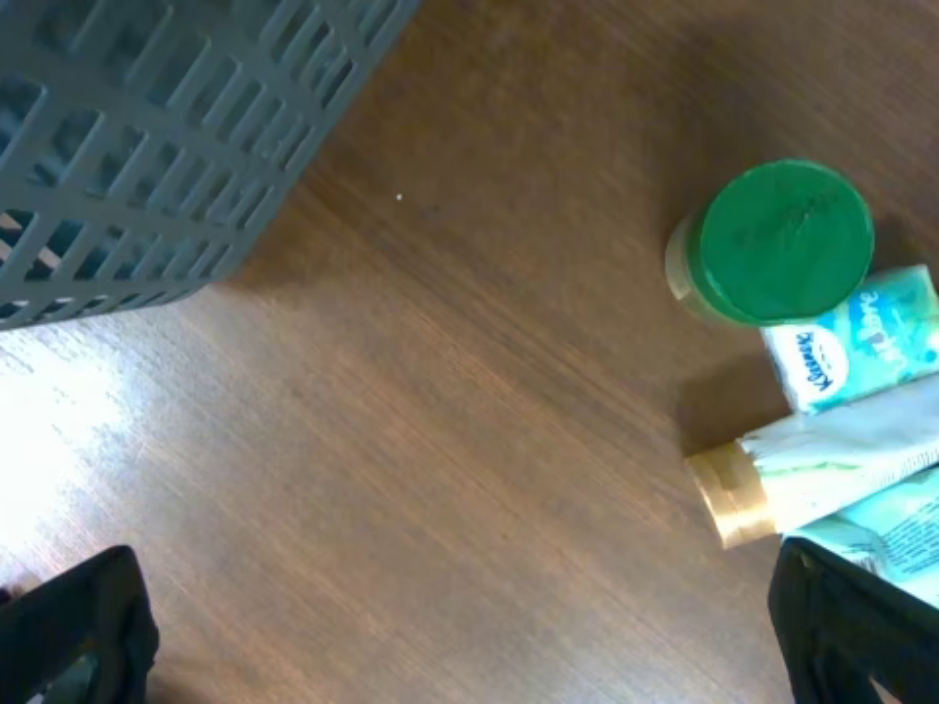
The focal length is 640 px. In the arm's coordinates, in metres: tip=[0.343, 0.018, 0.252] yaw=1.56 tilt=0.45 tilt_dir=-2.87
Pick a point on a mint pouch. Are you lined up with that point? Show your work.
Mint pouch: at (877, 343)
Going straight down, the gripper lands at: (526, 405)
Offset right in the picture ~ 0.166 m
Offset up in the picture ~ 0.036 m
Picture right, in the arm's axes = (cos(yaw), sin(yaw)) = (cos(1.56), sin(1.56)) = (0.011, 1.000)
Picture up, in the arm's axes = (-sin(yaw), cos(yaw)) = (-1.000, 0.011)
Move = offset right * picture right + offset up * picture up = 0.166 * (0.011, 1.000) + 0.036 * (-1.000, 0.011) = (-0.034, 0.166) m
Target = tip + move = (0.343, 0.018) + (-0.034, 0.166) = (0.309, 0.184) m
Distance to move = sqrt((-0.034)**2 + 0.166**2) = 0.169 m
Lined up (within 0.02 m)? 0.169 >= 0.02, so no
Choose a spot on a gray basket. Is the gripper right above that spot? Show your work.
Gray basket: at (81, 135)
Going straight down, the gripper lands at: (526, 405)
Offset right in the picture ~ -0.126 m
Offset up in the picture ~ 0.096 m
Picture right, in the arm's axes = (cos(yaw), sin(yaw)) = (cos(1.56), sin(1.56)) = (0.011, 1.000)
Picture up, in the arm's axes = (-sin(yaw), cos(yaw)) = (-1.000, 0.011)
Move = offset right * picture right + offset up * picture up = -0.126 * (0.011, 1.000) + 0.096 * (-1.000, 0.011) = (-0.097, -0.125) m
Target = tip + move = (0.343, 0.018) + (-0.097, -0.125) = (0.246, -0.107) m
Distance to move = sqrt((-0.097)**2 + (-0.125)**2) = 0.158 m
Lined up (within 0.02 m)? 0.158 >= 0.02, so no
